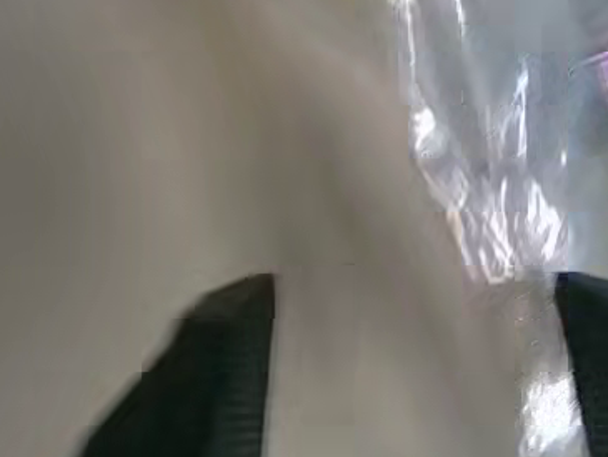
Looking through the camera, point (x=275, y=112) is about 23.0 cm away.
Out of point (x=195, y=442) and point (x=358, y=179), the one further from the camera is point (x=358, y=179).
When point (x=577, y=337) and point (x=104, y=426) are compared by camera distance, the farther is point (x=577, y=337).
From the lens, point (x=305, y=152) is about 23.7 cm away.
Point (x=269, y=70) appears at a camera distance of 23.5 cm.
